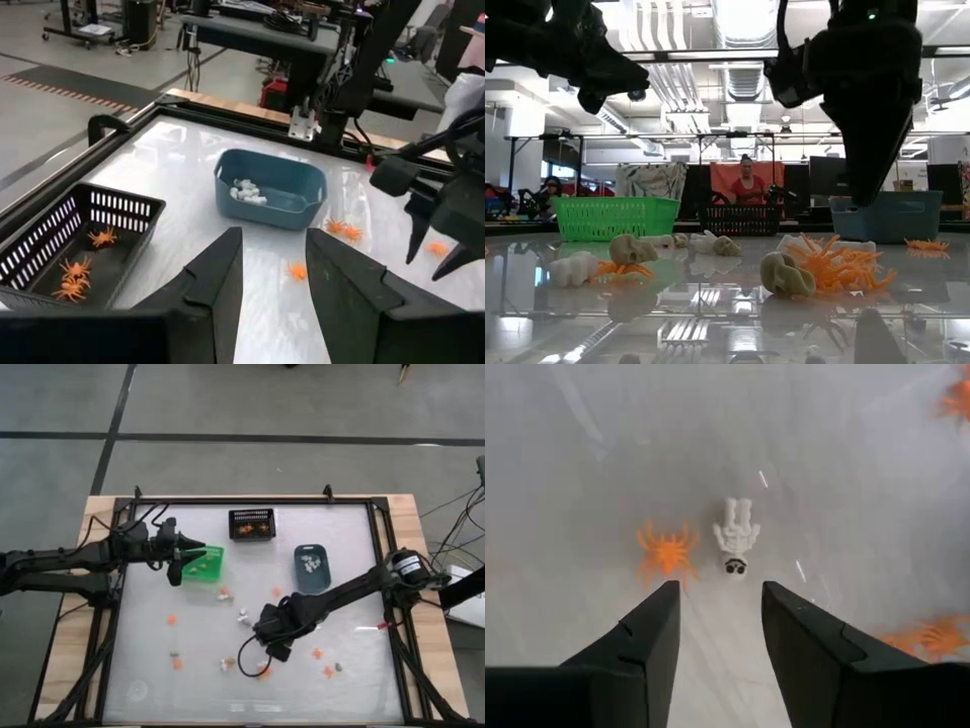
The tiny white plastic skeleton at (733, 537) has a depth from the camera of 5.4 inches.
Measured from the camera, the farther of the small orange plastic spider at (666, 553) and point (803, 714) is the small orange plastic spider at (666, 553).
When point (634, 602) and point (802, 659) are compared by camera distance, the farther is point (634, 602).
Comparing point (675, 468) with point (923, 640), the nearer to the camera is point (675, 468).
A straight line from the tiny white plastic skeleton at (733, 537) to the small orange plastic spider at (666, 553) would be 1.2 inches long.
